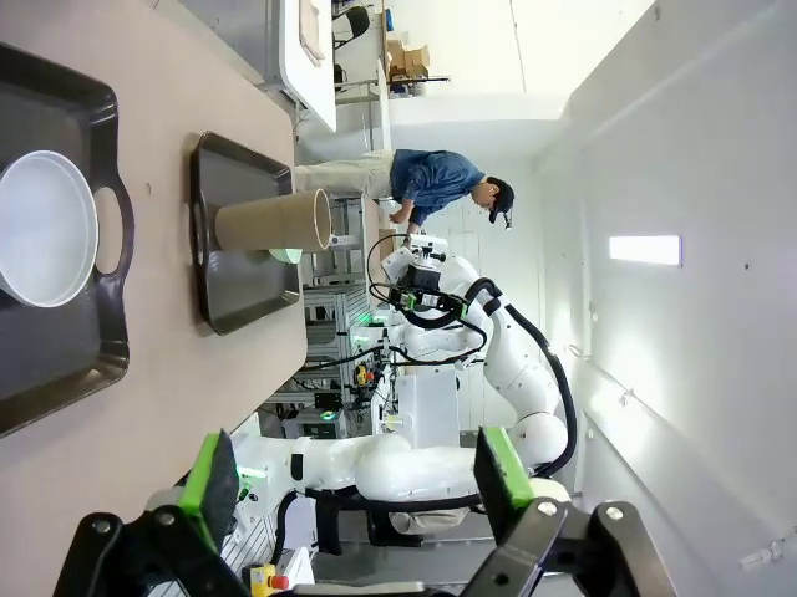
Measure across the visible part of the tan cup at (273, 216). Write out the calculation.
Real size ≈ 7.0 cm
Edge pixels: (273, 198), (273, 248)
Size in the image = 248 - 198 = 50 px
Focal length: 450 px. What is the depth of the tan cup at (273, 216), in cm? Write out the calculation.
Depth = focal length × real size / size in the image = 450 × 7.0 / 50 = 63.0 cm
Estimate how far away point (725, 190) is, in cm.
184.9
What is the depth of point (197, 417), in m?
0.56
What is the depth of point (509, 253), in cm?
503.5
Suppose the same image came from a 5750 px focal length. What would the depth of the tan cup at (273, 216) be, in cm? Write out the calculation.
Depth = focal length × real size / size in the image = 5750 × 7.0 / 50 = 805.0 cm
